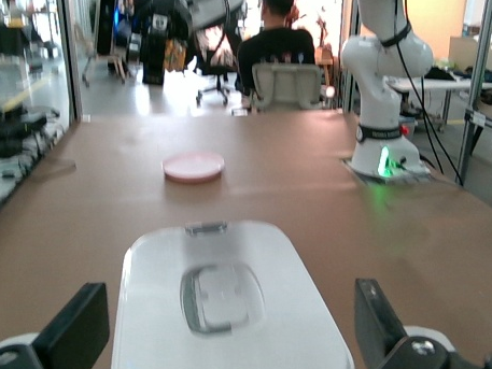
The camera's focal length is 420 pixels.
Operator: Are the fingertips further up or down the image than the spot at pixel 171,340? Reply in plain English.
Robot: In the image, the fingertips appear further up.
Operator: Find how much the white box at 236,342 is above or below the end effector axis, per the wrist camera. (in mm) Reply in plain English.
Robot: The up/down offset of the white box at 236,342 from the tool axis, in the gripper frame, is 189 mm down.
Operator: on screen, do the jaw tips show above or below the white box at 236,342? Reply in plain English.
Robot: In the picture, the jaw tips are above the white box at 236,342.
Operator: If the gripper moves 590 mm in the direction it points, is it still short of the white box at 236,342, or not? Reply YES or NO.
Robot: NO.
